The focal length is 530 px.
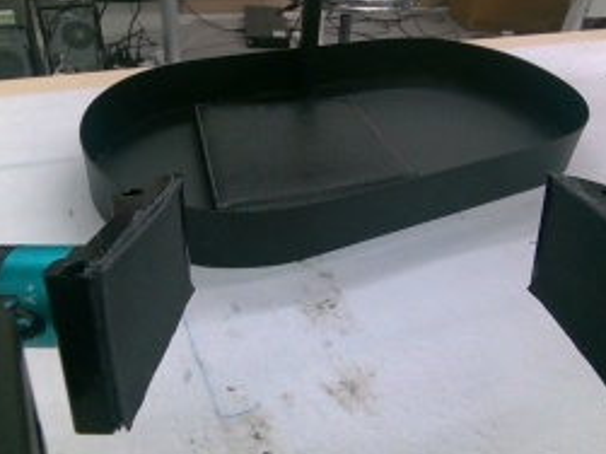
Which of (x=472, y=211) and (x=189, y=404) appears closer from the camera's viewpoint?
(x=189, y=404)

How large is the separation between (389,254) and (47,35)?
149.7 centimetres

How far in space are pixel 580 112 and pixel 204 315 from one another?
0.253 m

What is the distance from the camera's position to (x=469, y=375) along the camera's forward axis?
0.620ft

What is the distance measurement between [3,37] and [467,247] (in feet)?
4.386

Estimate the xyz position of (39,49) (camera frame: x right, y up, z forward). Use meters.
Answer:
(-0.717, 0.484, 1.418)

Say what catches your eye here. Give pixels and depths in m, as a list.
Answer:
- black tray [336, 141]: 0.305 m

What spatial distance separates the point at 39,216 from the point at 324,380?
0.501ft

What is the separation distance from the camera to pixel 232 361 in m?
0.189

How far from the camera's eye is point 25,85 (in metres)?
0.371

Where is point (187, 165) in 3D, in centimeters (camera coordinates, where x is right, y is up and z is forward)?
(-6.1, 3.3, 27.9)

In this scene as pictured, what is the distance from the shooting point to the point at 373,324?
205 mm

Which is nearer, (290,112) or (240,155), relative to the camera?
(240,155)

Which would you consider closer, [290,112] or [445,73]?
[290,112]

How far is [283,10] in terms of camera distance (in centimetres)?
225.6

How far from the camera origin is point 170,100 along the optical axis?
1.023ft

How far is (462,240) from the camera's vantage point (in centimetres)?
24.8

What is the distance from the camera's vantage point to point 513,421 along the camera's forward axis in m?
0.176
